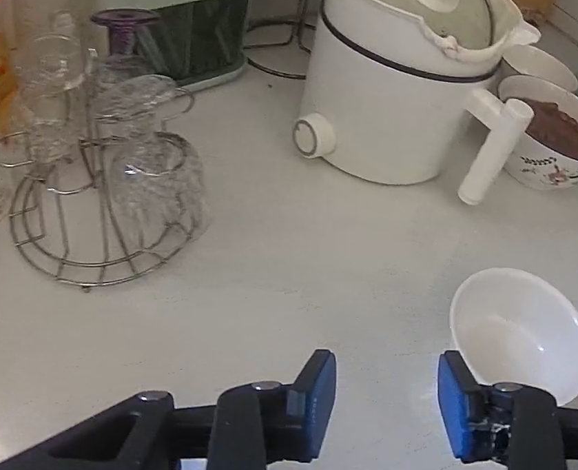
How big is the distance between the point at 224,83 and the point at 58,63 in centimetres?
23.9

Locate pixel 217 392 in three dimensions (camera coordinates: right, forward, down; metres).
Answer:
(-0.051, 0.336, 0.105)

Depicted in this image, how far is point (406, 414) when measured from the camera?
1.121 feet

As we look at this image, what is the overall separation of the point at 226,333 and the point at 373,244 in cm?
15.2

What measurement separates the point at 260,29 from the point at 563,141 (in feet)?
1.332

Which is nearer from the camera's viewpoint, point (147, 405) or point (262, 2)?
point (147, 405)

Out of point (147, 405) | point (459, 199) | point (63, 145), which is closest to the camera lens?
point (147, 405)

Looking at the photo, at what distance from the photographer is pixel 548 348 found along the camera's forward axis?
0.372 meters

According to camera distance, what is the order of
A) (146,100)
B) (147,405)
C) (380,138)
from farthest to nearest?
1. (380,138)
2. (146,100)
3. (147,405)

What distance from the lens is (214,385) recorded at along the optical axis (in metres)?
0.340

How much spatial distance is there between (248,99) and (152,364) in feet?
1.025

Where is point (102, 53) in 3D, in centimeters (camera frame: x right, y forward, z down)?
(-16.1, 39.4, -14.9)

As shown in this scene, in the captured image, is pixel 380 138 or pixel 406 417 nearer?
pixel 406 417

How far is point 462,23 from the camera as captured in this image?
40.3 cm

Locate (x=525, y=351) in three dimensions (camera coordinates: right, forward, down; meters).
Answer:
(0.191, 0.383, 0.096)

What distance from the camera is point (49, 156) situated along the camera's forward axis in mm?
386

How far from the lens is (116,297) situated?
1.220 feet

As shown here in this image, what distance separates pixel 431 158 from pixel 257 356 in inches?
9.72

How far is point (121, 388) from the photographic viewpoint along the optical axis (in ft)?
1.077

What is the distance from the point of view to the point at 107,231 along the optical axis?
16.02 inches

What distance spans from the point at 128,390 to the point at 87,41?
267 mm

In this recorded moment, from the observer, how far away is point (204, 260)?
0.404 metres

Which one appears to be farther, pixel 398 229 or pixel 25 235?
pixel 398 229
